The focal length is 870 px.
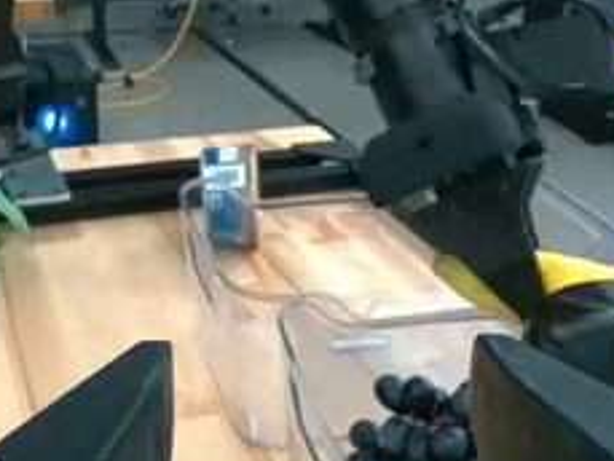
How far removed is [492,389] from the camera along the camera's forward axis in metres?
0.099

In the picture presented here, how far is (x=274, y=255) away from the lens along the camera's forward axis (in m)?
0.739

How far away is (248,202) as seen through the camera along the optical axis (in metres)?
0.732

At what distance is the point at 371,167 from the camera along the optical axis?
35.4 centimetres

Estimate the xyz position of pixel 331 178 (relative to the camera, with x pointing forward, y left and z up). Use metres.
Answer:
(0.876, -0.023, 0.052)

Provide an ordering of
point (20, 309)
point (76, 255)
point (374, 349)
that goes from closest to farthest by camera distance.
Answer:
point (374, 349)
point (20, 309)
point (76, 255)

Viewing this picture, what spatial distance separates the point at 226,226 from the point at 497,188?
15.55 inches

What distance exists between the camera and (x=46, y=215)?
77.0 cm

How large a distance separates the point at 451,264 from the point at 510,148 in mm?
65

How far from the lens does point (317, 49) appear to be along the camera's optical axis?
14.967 ft

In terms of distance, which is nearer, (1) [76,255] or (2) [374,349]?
(2) [374,349]

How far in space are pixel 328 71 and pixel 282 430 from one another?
376.6cm

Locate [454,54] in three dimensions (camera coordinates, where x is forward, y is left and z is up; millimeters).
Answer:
(387, -64, 77)

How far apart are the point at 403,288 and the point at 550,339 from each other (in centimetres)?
45.5

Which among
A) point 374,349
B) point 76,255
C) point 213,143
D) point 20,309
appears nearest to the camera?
point 374,349

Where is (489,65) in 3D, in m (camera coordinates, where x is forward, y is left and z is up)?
(0.395, -0.081, 0.073)

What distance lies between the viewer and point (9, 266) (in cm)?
69.6

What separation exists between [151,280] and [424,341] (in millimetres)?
293

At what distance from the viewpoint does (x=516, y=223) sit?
14.62 inches

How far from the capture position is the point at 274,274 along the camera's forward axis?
0.707m

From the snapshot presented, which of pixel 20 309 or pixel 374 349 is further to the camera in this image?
pixel 20 309

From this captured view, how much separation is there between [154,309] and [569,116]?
3.279 meters
